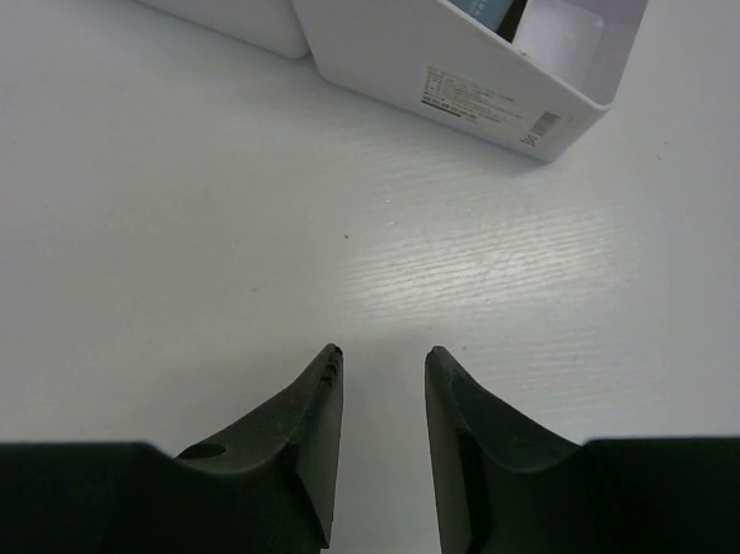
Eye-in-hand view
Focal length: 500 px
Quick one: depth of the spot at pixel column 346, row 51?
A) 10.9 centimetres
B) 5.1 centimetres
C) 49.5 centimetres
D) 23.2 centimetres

D) 23.2 centimetres

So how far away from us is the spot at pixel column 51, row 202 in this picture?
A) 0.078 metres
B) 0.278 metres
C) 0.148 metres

B) 0.278 metres

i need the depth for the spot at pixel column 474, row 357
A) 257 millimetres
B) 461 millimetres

A) 257 millimetres

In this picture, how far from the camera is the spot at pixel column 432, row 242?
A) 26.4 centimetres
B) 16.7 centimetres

A) 26.4 centimetres

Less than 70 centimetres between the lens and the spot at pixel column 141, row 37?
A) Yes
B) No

A) Yes

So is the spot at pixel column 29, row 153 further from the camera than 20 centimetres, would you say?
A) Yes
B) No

A) Yes

